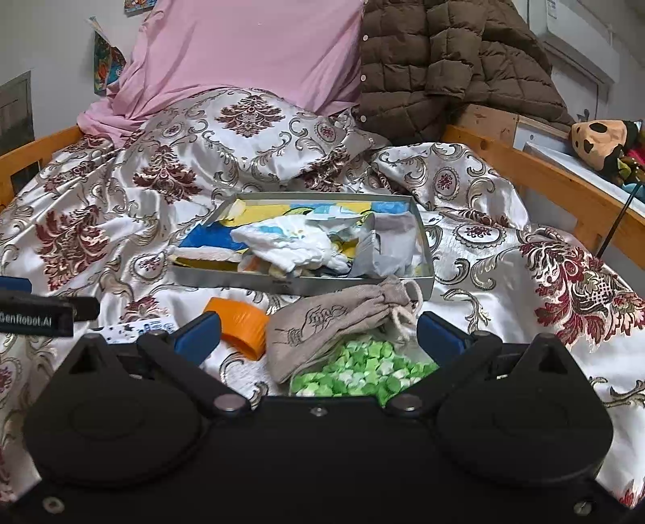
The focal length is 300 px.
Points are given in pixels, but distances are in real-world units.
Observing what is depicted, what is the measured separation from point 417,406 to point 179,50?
1.22 meters

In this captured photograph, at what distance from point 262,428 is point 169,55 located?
3.971ft

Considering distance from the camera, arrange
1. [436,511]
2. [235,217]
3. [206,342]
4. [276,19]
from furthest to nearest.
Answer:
[276,19] > [235,217] > [206,342] > [436,511]

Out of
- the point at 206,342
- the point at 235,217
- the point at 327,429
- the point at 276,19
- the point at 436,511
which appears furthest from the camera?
the point at 276,19

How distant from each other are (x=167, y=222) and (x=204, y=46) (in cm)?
74.4

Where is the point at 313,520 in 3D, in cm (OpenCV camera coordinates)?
(-0.2, 3.8, 3.2)

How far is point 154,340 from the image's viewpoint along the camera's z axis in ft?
0.28

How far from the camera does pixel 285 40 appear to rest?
873 mm

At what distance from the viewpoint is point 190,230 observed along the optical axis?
58.3 centimetres

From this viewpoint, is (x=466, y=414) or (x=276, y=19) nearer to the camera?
(x=466, y=414)

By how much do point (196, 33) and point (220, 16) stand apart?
108 millimetres

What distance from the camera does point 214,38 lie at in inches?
31.92

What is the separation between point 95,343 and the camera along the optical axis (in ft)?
0.24

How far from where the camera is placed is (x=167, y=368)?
6.9cm

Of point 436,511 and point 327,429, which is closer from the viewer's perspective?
point 436,511

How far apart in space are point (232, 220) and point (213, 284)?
190 millimetres

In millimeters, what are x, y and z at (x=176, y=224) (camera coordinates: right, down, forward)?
(-327, -81, 585)

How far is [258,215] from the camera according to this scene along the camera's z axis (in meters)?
0.61

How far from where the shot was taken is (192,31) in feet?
2.55

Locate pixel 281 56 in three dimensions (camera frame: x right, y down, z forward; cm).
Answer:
(-17.0, -74.6, 89.8)

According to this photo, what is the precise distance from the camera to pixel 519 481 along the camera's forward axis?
33mm

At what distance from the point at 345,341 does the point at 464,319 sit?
0.17 meters

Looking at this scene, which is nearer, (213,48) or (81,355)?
(81,355)
